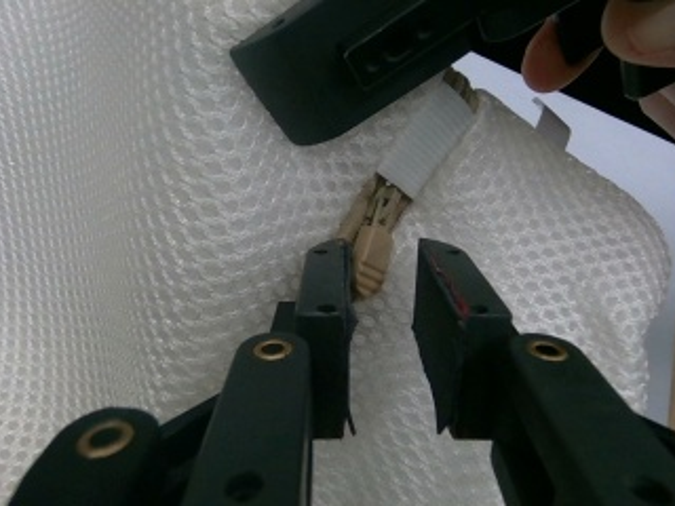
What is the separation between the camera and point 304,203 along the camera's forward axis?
127 mm

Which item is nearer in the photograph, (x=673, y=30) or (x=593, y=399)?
(x=593, y=399)

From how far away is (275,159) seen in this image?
0.122m

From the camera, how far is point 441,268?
0.090 meters

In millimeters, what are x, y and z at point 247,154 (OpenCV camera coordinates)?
(-24, -26, 121)

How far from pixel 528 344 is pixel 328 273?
0.039m

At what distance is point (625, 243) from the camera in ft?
0.432

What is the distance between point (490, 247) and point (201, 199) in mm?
81

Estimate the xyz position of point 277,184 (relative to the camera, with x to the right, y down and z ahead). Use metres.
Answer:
(-0.016, -0.019, 0.124)

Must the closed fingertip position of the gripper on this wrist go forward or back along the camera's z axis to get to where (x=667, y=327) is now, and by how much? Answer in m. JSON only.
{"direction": "forward", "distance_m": 0.149}

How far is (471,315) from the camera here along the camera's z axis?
74 mm

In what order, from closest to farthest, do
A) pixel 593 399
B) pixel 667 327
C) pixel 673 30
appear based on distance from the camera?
1. pixel 593 399
2. pixel 673 30
3. pixel 667 327

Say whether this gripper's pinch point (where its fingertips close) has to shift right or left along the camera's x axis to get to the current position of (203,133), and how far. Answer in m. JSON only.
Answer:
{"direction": "left", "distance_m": 0.044}

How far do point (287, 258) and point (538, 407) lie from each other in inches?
3.24

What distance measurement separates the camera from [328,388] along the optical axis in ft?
0.254

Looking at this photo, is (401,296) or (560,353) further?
(401,296)

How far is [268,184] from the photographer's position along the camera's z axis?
0.405ft

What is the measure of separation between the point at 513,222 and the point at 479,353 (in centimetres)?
6.7

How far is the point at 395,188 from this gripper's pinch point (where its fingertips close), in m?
0.030

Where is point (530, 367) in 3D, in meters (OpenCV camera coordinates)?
(0.028, 0.017, 0.066)

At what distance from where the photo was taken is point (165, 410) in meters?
0.126

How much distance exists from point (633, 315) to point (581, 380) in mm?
86

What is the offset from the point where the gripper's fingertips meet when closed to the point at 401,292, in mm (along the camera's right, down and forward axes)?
(8, 3, 16)

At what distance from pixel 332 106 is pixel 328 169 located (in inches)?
0.85

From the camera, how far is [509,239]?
13.0cm

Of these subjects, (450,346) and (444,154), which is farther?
(444,154)

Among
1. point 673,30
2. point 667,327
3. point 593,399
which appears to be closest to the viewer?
point 593,399
